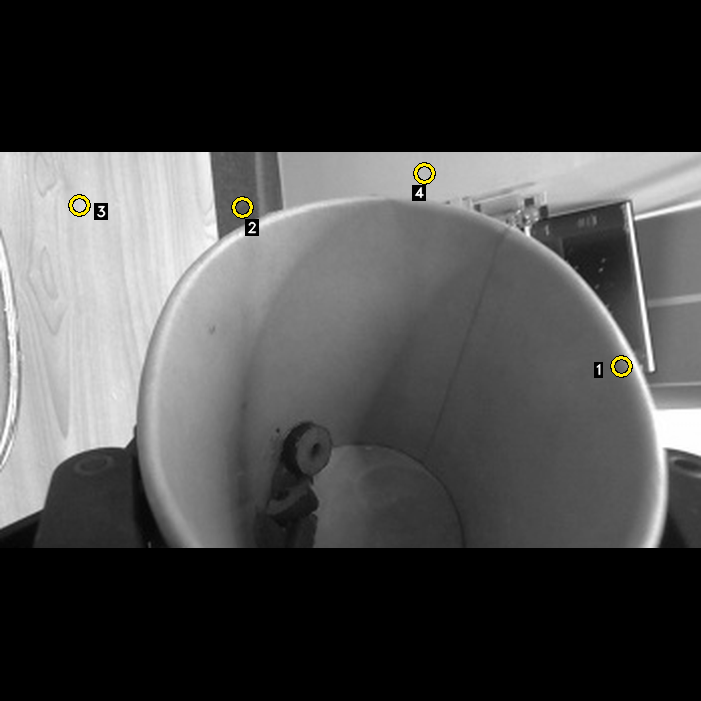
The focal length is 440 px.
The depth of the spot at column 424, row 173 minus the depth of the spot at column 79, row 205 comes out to 106 cm.
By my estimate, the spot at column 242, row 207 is 149 cm from the camera.
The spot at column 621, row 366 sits 7 cm from the camera.
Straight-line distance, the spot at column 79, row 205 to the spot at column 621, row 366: 37 cm.
